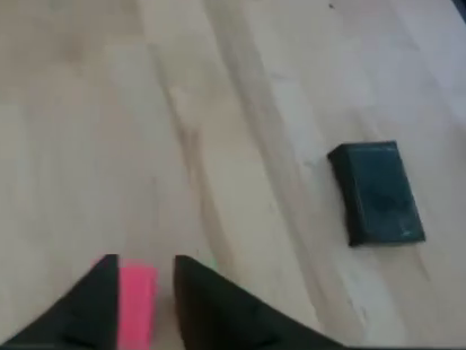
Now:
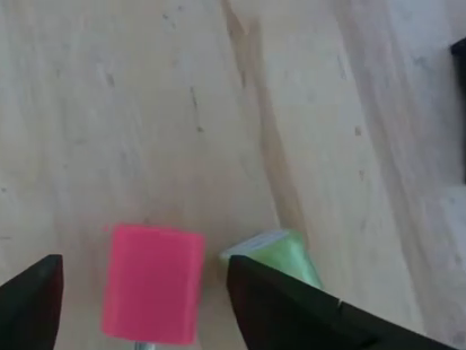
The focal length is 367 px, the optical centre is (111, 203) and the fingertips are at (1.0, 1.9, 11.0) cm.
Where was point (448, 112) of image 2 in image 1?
[330, 198]
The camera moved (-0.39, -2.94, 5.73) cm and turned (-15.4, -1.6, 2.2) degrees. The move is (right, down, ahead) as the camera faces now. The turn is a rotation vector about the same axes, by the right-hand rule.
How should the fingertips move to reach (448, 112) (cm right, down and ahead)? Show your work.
Same point in image 1: (330, 198)
Lens distortion: small
With the camera's turn undone = (330, 198) rotated by (15.4, 1.6, -2.2) degrees = (352, 86)
Parallax in x = 352 - 448 = -96 px
Pixels from centre = 352 - 111 = 241 px
Depth = (focal length * move right - pixels from centre * move ahead) / parallax = (367 * (-0.39) - 241 * 5.73) / (-96) = (-143.13 - 1380.93) / (-96) = -1524.06 / (-96) = 15.9 cm
Right of the camera ≈ 14.8 cm
Down from the camera ≈ -4.0 cm
Offset = (right, down, depth) - fingertips = (14.8, -4.0, 15.9) - (1.0, 1.9, 11.0) = (13.8, -5.9, 4.9) cm
Between the fingers? no
